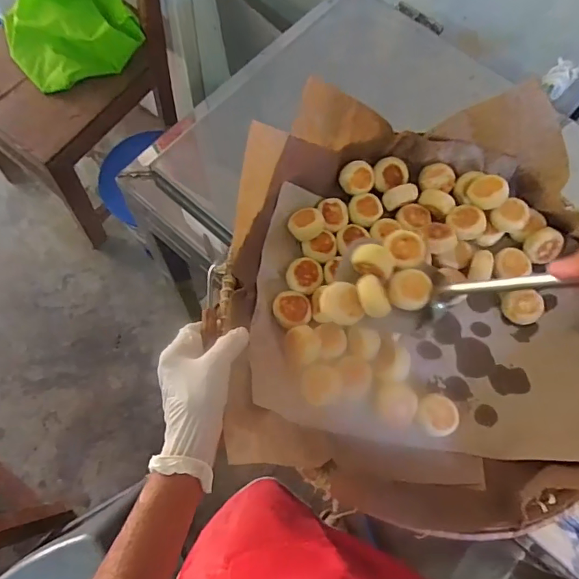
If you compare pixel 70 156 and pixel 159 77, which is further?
pixel 159 77

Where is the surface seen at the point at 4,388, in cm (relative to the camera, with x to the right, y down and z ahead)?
(-75.7, 26.4, 117.9)

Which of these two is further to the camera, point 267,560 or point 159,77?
point 159,77

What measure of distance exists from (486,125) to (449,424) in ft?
1.096

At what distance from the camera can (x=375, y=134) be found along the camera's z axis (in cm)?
52.7

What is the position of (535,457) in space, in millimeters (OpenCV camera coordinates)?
(235, 161, 453)

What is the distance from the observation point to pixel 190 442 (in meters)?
0.363

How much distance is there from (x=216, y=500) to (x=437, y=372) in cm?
65.4

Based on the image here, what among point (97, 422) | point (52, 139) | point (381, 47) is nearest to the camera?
point (381, 47)

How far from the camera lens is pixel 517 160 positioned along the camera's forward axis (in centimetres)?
53.7

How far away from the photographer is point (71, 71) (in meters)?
1.036

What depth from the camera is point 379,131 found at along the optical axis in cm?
52.6

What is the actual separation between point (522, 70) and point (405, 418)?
646 mm

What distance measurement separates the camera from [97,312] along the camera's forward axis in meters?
1.296

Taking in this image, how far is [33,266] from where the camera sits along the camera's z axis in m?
1.274

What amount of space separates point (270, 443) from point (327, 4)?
664 mm

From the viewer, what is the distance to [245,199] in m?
0.487

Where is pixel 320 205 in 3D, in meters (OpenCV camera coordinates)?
(0.034, -0.097, 0.533)

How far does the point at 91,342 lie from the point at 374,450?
3.383 ft

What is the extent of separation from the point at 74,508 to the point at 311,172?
1.120 meters

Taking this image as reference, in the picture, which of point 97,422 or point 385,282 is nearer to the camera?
point 385,282

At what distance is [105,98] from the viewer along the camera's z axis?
42.61 inches

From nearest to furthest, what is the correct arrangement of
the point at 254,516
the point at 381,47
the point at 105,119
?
the point at 254,516 < the point at 381,47 < the point at 105,119
